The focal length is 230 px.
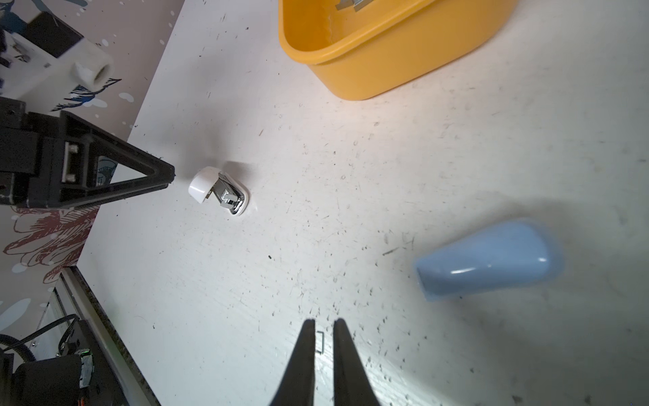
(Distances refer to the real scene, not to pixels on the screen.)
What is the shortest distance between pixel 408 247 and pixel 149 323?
12.61 inches

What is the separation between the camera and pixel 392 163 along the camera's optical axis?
16.9 centimetres

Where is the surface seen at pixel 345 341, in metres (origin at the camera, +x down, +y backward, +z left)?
(0.046, -0.078, -0.007)

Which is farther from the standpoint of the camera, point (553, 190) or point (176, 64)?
point (176, 64)

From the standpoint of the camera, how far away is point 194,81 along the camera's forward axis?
0.39 metres

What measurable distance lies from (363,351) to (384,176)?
4.38 inches

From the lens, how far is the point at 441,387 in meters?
0.12

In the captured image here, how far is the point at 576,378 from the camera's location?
0.10 m

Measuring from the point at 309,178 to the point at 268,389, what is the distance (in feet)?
0.52

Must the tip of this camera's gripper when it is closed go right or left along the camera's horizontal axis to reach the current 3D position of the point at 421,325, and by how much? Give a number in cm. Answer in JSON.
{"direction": "right", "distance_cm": 5.9}

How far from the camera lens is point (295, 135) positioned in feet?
0.75

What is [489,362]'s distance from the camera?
0.379 feet

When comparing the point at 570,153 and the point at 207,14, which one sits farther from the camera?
the point at 207,14

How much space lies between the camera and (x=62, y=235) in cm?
49.0

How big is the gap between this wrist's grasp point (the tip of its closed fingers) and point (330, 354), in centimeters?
8.0

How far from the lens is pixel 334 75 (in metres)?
0.16

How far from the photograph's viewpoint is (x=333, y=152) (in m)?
0.20

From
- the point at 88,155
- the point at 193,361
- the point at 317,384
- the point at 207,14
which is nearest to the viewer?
the point at 317,384

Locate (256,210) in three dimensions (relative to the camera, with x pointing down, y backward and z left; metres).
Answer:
(0.011, -0.231, 0.068)

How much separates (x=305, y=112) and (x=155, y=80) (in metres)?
0.47

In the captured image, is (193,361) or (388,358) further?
(193,361)

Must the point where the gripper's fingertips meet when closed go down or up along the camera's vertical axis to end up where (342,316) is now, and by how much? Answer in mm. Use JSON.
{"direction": "down", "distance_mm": 26}

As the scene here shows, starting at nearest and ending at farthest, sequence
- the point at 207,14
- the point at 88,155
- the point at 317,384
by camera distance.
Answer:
the point at 317,384, the point at 88,155, the point at 207,14

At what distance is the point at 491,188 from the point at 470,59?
0.09 metres

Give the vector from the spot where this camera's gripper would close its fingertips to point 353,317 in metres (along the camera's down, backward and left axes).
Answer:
(0.025, -0.061, -0.021)

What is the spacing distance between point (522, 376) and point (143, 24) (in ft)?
2.72

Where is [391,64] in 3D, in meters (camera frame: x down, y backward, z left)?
(-0.085, -0.153, -0.045)
